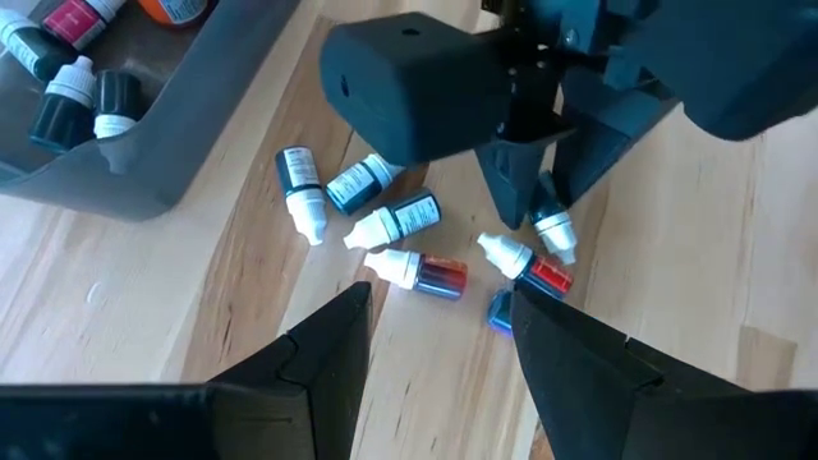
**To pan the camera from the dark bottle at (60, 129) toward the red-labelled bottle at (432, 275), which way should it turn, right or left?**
Right

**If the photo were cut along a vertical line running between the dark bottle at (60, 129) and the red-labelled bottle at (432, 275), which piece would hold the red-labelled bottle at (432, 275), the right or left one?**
Right

